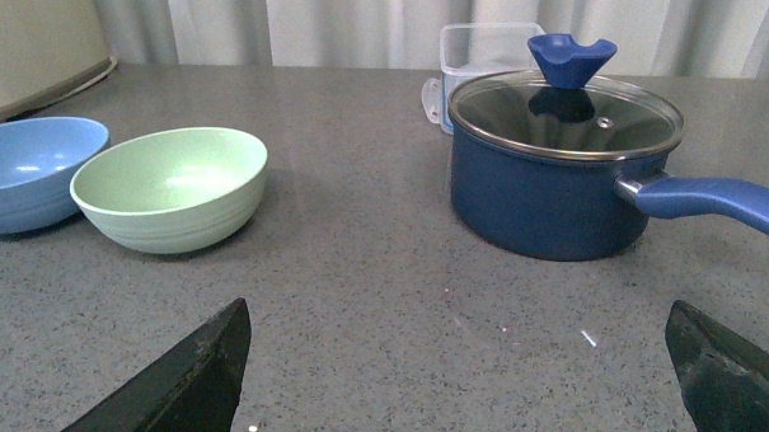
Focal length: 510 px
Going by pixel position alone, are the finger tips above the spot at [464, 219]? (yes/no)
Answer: No.
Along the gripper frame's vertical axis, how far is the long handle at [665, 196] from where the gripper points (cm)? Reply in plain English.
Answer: You'd move 7.7cm down.
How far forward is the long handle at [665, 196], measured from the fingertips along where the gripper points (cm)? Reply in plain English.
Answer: About 18.2cm along the axis.
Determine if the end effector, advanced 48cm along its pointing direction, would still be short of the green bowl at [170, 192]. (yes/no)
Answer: no
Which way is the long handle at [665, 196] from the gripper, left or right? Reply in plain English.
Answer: Pretty sure it's right.
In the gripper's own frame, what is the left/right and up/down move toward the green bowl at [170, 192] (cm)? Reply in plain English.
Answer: Move the gripper 21.1cm left and 14.1cm down.
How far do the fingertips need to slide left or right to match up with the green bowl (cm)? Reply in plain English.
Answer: Roughly 21.1cm left.
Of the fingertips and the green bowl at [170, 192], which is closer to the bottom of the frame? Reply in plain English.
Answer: The fingertips are closer to the bottom edge than the green bowl at [170, 192].
